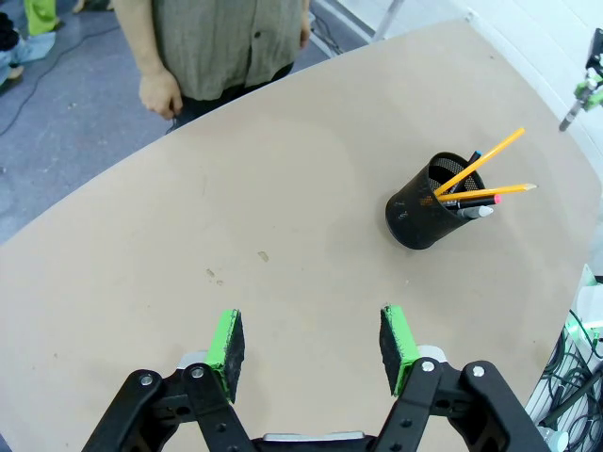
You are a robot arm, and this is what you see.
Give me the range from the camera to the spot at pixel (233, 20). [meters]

I'd estimate 0.496 m.

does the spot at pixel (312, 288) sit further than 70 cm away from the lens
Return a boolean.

False

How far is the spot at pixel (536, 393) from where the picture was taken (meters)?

It's roughly 0.535 m from the lens.

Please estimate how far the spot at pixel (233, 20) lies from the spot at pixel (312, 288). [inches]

Roughly 18.1 in in a straight line.

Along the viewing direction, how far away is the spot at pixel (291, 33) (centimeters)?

The camera is 62.2 cm from the spot at pixel (291, 33).

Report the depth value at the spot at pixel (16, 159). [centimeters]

117.9 cm from the camera.

